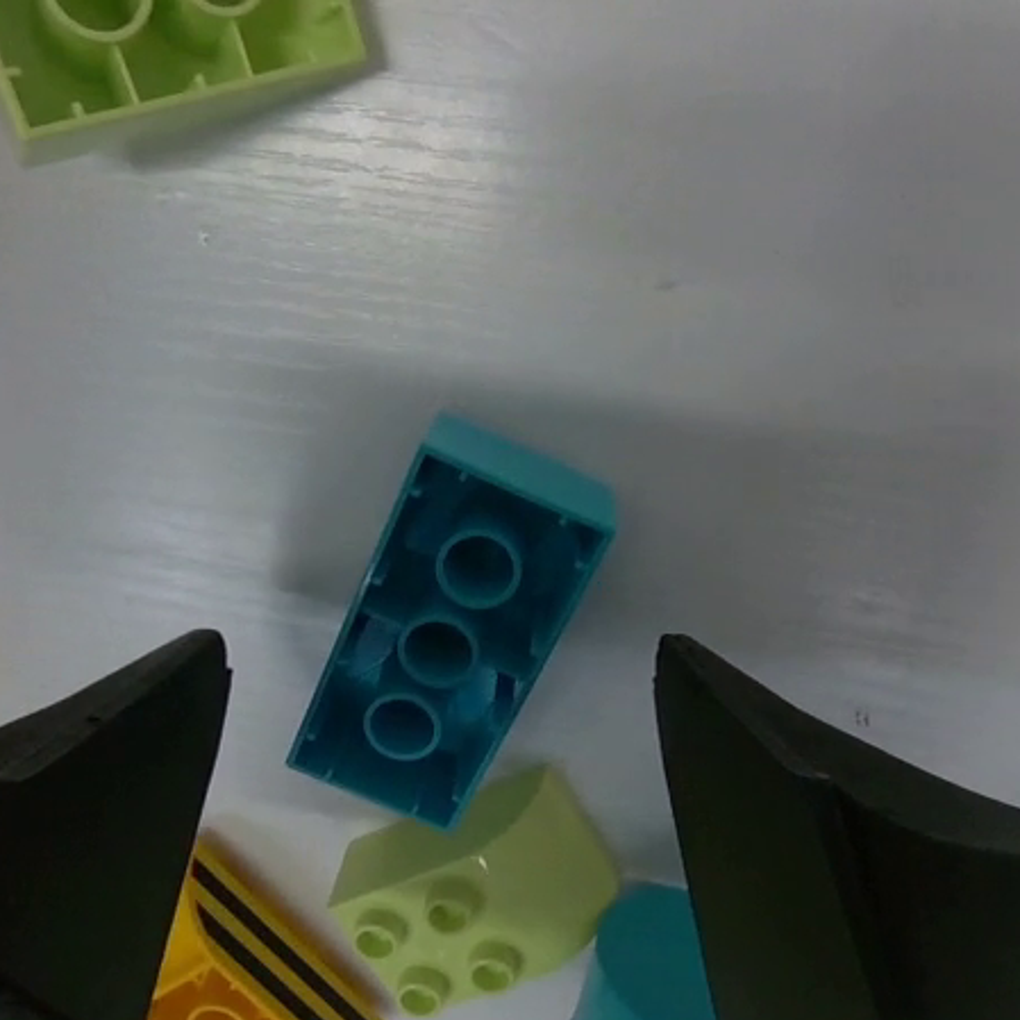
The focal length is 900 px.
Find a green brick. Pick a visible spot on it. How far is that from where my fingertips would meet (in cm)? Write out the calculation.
Where the fingertips would meet: pixel (437, 653), depth ≈ 14.9 cm
Green brick: pixel (464, 914), depth ≈ 16.3 cm
Ahead = object depth - fingertip depth = 16.3 - 14.9 = 1.4 cm
Right of the fingertips ≈ 0.4 cm
Down from the fingertips ≈ 5.0 cm
Straight-line distance = √(ahead² + right² + down²) = √(1.4² + 0.4² + 5.0²) = 5.2 cm
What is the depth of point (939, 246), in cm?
13.1
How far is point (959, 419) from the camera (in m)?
0.140
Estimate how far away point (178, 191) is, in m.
0.140
